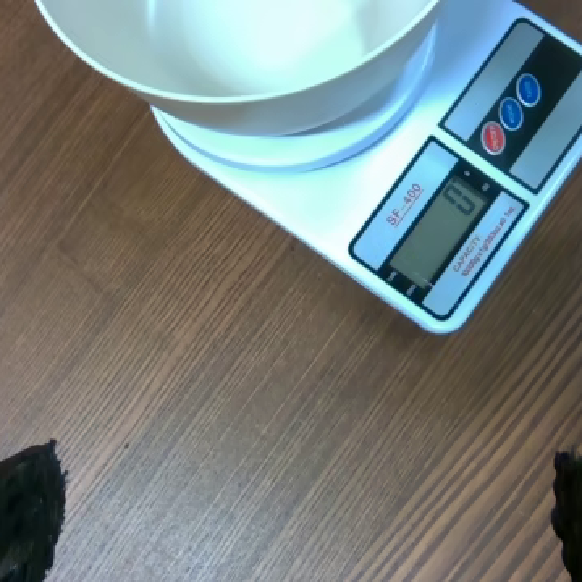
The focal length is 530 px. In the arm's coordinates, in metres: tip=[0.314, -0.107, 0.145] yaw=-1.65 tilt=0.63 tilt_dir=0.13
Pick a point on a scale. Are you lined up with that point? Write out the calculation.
Scale: pixel (409, 188)
Going straight down, the gripper lands at: (365, 415)
Gap right in the picture ≈ 0.022 m
Gap up in the picture ≈ 0.103 m
Picture right, in the arm's axes = (cos(yaw), sin(yaw)) = (cos(-1.65), sin(-1.65)) = (-0.079, -0.997)
Picture up, in the arm's axes = (-sin(yaw), cos(yaw)) = (0.997, -0.079)
Move = gap right × picture right + gap up × picture up = 0.022 × (-0.079, -0.997) + 0.103 × (0.997, -0.079) = (0.101, -0.030) m
Goal = tip + move = (0.314, -0.107) + (0.101, -0.030) = (0.415, -0.137) m
Length of the move = √(0.101² + (-0.030)²) = 0.105 m
Lined up (within 0.02 m)? 0.105 ≥ 0.02, so no
